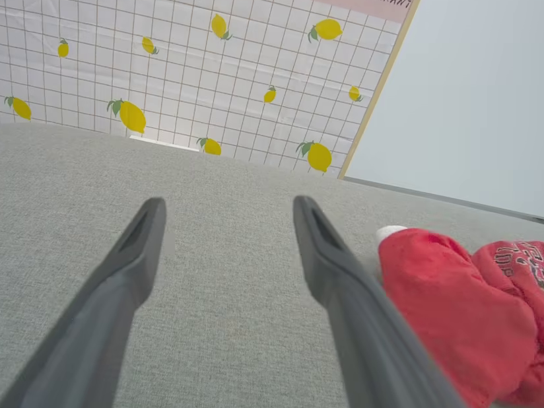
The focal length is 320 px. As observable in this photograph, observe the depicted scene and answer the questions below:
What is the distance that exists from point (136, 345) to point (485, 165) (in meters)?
1.396

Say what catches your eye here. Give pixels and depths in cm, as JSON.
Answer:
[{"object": "garment", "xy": [487, 309], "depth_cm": 24.0}]

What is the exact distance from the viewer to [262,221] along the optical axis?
1.133 ft

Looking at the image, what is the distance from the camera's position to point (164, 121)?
91.1 centimetres

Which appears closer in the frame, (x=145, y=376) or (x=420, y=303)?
(x=145, y=376)

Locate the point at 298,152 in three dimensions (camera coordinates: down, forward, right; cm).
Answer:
(-16.2, 101.0, 7.9)

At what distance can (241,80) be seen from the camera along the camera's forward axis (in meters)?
0.875

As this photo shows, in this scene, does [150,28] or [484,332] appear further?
[150,28]

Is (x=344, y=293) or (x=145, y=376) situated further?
(x=145, y=376)

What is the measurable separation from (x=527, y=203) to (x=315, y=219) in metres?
1.637

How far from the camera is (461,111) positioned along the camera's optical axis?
1.145m

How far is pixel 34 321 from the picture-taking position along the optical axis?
0.616 ft

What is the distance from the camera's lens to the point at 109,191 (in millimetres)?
313

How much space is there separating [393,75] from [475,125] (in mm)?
364

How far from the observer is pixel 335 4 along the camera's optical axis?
0.808 m

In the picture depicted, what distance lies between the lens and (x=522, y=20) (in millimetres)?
1010

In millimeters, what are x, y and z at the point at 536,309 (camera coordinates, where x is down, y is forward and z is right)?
(78, 271, 195)
